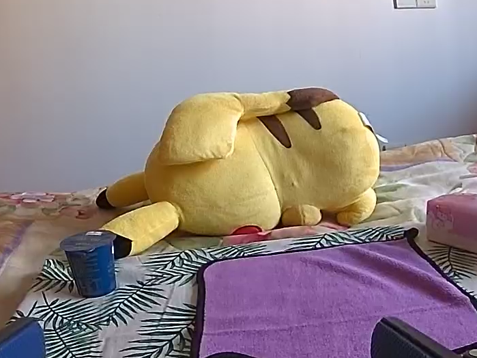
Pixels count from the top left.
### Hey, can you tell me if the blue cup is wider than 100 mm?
nope

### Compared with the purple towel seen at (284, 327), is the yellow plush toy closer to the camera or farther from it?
farther

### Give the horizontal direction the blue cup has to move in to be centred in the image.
right

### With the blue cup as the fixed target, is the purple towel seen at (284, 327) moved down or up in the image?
up

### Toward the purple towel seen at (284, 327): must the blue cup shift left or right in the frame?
right

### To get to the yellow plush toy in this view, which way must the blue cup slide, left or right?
right

